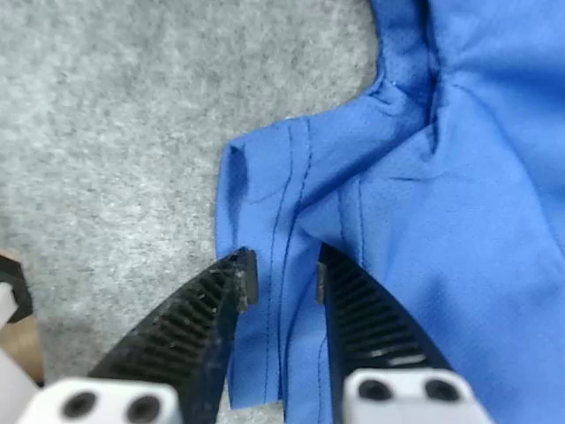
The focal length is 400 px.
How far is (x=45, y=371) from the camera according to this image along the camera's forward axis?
14.0cm

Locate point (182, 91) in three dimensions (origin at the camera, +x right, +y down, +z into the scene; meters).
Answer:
(-0.026, -0.031, 0.107)

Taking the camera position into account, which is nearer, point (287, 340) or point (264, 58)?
point (264, 58)

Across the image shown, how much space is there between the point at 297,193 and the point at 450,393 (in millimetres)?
63

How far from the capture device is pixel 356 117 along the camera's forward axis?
111 mm

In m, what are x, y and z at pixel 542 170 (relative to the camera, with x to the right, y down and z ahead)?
(0.078, -0.011, 0.119)

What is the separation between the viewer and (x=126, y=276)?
129 millimetres

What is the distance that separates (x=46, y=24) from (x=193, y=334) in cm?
8.2

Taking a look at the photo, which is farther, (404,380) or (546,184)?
(546,184)

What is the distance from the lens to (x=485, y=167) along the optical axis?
11.6cm

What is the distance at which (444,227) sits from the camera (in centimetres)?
12.4

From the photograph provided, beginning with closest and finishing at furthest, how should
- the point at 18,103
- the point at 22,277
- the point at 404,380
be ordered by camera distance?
the point at 404,380
the point at 18,103
the point at 22,277

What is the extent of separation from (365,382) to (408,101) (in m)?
0.07

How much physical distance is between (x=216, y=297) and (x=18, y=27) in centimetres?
8.2

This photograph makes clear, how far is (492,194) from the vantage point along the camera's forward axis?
0.394 ft

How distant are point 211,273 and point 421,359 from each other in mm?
59

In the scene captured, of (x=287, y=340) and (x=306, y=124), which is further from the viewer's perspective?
(x=287, y=340)

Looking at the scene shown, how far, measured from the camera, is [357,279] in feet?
0.35

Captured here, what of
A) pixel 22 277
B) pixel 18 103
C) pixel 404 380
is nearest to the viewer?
pixel 404 380

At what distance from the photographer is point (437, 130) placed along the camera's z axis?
10.9cm

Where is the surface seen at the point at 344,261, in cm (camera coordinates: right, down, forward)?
(1.9, 1.5, 11.4)

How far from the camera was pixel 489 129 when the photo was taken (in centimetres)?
11.1
